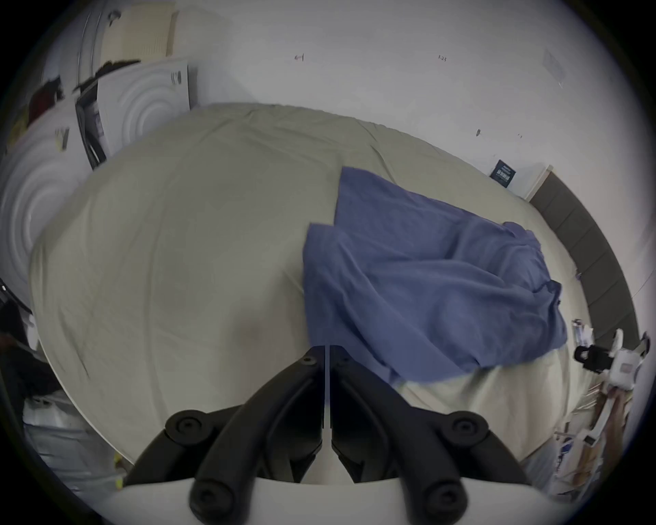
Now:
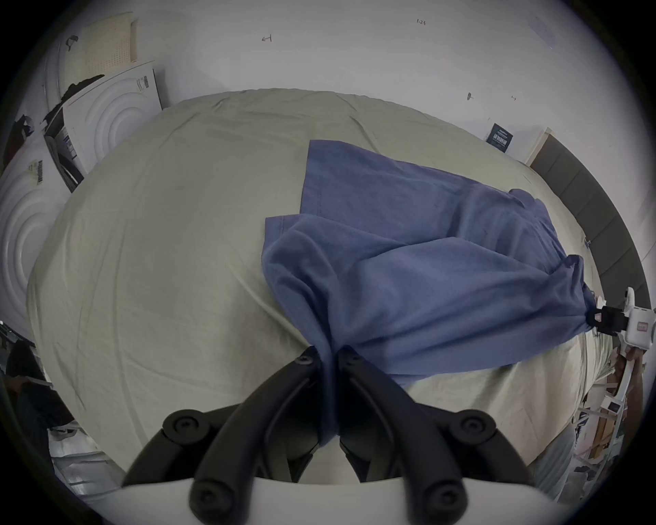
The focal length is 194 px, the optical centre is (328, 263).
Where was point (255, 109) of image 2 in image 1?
[287, 126]
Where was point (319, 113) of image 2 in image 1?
[345, 139]
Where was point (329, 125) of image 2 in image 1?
[353, 153]
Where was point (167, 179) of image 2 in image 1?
[208, 176]
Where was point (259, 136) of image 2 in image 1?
[294, 153]
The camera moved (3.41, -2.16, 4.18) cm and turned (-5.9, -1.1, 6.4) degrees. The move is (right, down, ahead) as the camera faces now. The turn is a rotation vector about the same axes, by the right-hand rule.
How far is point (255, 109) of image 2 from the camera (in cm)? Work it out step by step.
In image 1: (287, 126)
Lens distortion: too large to triangulate
Estimated depth: about 37.8 cm
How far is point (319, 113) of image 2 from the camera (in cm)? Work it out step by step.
In image 1: (345, 139)
Lens distortion: too large to triangulate
Estimated depth: about 37.4 cm
